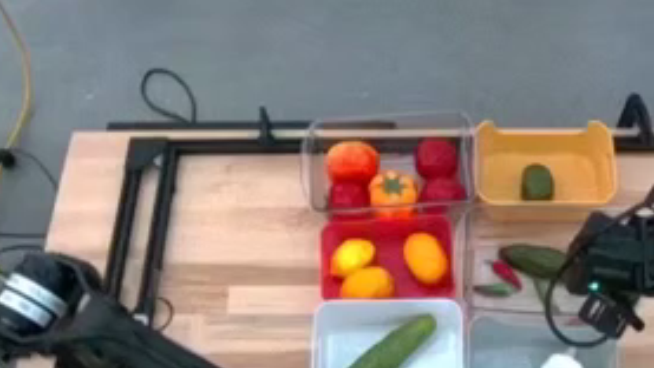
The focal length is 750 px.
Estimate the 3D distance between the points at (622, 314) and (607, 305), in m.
0.020
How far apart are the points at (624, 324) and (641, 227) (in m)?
0.158
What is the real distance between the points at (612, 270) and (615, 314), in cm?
13.7
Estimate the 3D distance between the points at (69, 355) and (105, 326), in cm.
5.7
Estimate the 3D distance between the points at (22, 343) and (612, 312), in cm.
59.7
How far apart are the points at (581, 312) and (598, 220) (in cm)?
11.1
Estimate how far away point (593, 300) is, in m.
0.860
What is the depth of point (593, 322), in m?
0.859
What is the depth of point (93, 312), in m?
0.644
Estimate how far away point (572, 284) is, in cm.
76.1
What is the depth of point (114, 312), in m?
0.647
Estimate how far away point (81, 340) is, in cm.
63.3
